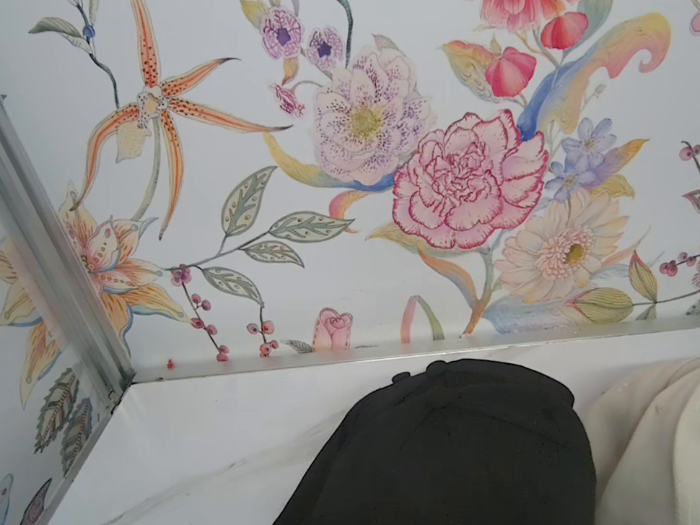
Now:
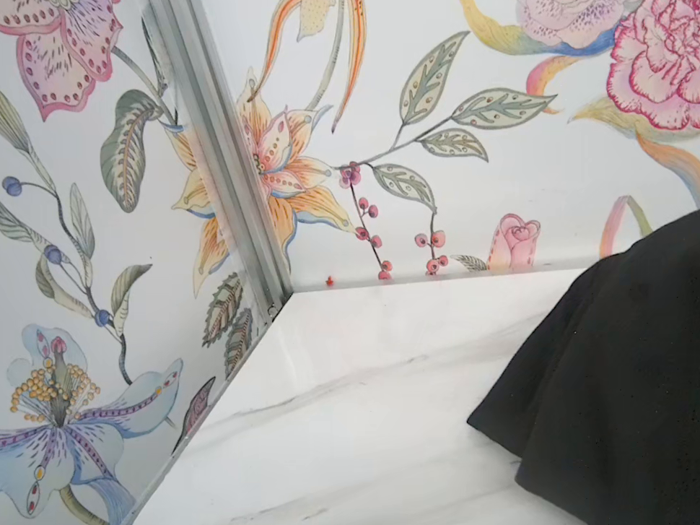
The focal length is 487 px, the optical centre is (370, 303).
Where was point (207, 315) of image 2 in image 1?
[39, 420]
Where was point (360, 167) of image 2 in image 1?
[190, 269]
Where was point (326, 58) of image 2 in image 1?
[147, 179]
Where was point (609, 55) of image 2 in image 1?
[391, 192]
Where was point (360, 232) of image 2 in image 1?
[195, 322]
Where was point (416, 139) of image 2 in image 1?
[239, 248]
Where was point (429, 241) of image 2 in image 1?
[260, 329]
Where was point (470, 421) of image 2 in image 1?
out of view
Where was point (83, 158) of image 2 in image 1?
out of view
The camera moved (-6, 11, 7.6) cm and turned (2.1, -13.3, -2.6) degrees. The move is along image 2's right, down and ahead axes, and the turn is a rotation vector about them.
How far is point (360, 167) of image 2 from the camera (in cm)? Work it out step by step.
Match in image 1: (190, 269)
Lens distortion: small, but non-square pixels can throw off triangulation
Depth by eye: about 50.2 cm
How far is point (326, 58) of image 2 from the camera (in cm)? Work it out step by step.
Match in image 1: (147, 179)
Lens distortion: small, but non-square pixels can throw off triangulation
Depth by eye: about 46.1 cm
